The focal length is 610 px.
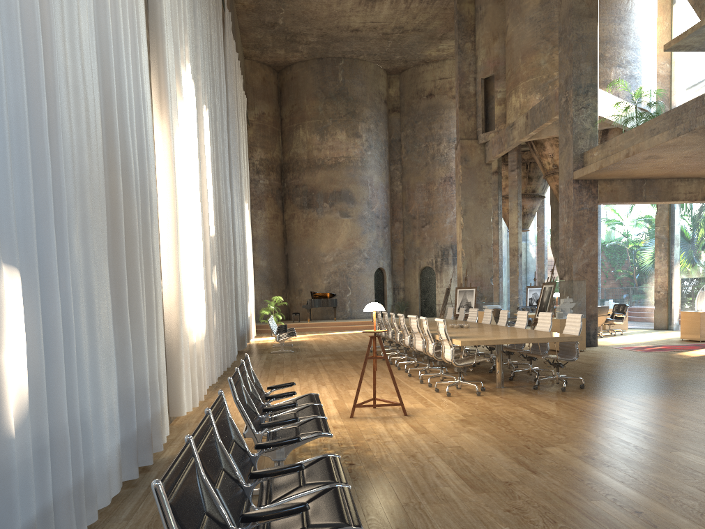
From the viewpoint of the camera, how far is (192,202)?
26.1ft

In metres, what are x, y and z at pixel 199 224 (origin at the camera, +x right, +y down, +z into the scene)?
(-2.16, -0.55, 8.80)

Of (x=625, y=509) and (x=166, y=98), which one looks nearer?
(x=625, y=509)

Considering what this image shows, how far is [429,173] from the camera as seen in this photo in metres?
28.4

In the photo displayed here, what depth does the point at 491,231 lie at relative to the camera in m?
21.3

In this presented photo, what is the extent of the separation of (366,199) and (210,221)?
18.1 m

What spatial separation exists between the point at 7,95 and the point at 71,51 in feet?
3.42

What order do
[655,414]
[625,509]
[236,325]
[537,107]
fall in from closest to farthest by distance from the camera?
[625,509] < [655,414] < [236,325] < [537,107]

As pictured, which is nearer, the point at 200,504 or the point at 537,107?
the point at 200,504

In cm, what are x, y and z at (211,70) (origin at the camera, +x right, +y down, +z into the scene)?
(-256, -349, 1170)

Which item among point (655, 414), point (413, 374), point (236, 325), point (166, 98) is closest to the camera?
point (655, 414)

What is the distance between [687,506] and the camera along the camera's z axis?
11.9 ft

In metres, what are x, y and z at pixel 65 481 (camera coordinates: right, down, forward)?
(-1.47, 1.10, 3.00)

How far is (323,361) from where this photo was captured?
12784 mm

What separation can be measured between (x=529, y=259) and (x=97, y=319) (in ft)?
137

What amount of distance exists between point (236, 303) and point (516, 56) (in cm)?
1107

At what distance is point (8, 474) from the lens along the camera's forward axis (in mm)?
2398

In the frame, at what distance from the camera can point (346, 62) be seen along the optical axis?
27750 mm

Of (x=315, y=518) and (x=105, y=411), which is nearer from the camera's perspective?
(x=315, y=518)

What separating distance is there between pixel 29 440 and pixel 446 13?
23949mm

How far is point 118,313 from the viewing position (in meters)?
4.33

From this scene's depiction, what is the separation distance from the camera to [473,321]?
42.3ft

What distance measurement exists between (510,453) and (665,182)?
11847mm
